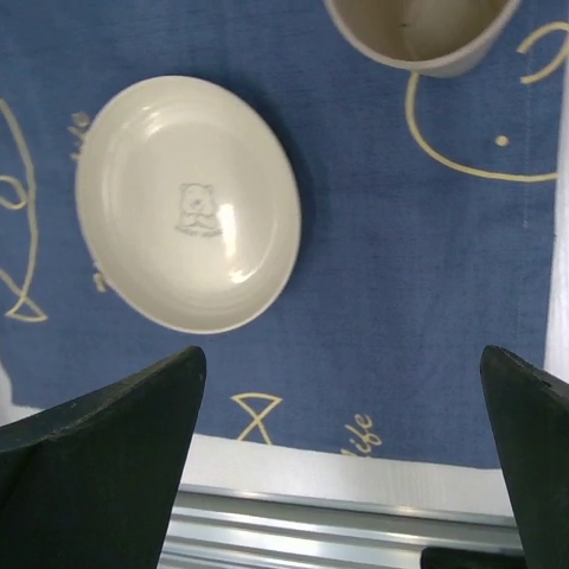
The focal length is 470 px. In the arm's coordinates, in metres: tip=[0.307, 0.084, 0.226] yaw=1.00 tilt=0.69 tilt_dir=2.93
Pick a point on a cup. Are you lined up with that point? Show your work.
Cup: pixel (439, 38)
Spot straight below the gripper: (423, 254)
Error right in the image ≈ 0.005 m
Error up in the image ≈ 0.144 m
Image right, in the arm's axes = (cos(yaw), sin(yaw)) = (cos(1.00), sin(1.00)) = (0.540, 0.841)
Image up, in the arm's axes = (-sin(yaw), cos(yaw)) = (-0.841, 0.540)
Move = error right · image right + error up · image up = 0.005 · (0.540, 0.841) + 0.144 · (-0.841, 0.540) = (-0.118, 0.082) m
Target = tip + move = (0.307, 0.084) + (-0.118, 0.082) = (0.189, 0.166) m
Distance to move = √((-0.118)² + 0.082²) = 0.144 m
Lined up (within 0.02 m)? 0.144 ≥ 0.02, so no
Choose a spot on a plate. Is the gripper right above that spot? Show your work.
Plate: pixel (189, 208)
Spot straight below the gripper: (423, 254)
Error right in the image ≈ -0.193 m
Error up in the image ≈ 0.028 m
Image right, in the arm's axes = (cos(yaw), sin(yaw)) = (cos(1.00), sin(1.00)) = (0.540, 0.841)
Image up, in the arm's axes = (-sin(yaw), cos(yaw)) = (-0.841, 0.540)
Move = error right · image right + error up · image up = -0.193 · (0.540, 0.841) + 0.028 · (-0.841, 0.540) = (-0.128, -0.147) m
Target = tip + move = (0.307, 0.084) + (-0.128, -0.147) = (0.179, -0.063) m
Distance to move = √((-0.128)² + (-0.147)²) = 0.195 m
Lined up (within 0.02 m)? 0.195 ≥ 0.02, so no
